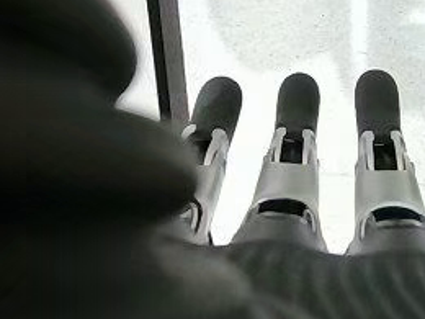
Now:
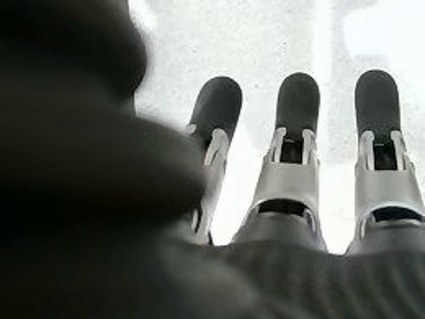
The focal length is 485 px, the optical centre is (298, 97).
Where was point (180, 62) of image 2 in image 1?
[226, 37]
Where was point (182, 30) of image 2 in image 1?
[226, 6]
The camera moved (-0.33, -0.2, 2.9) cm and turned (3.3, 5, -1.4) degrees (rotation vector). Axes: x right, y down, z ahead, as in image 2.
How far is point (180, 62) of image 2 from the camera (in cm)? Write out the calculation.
Match in image 1: (226, 37)
Lens distortion: small
With the camera's turn undone = (226, 37) rotated by (-3.3, -5, 1.4) degrees = (184, 62)
Disparity in x = 184 - 180 = 4 px, too small to triangulate
Depth ≈ 61.4 cm
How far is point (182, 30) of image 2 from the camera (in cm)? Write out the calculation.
Match in image 1: (226, 6)
Lens distortion: small
With the camera's turn undone = (226, 6) rotated by (-3.3, -5, 1.4) degrees = (185, 31)
Disparity in x = 185 - 182 = 3 px, too small to triangulate
Depth ≈ 60.4 cm
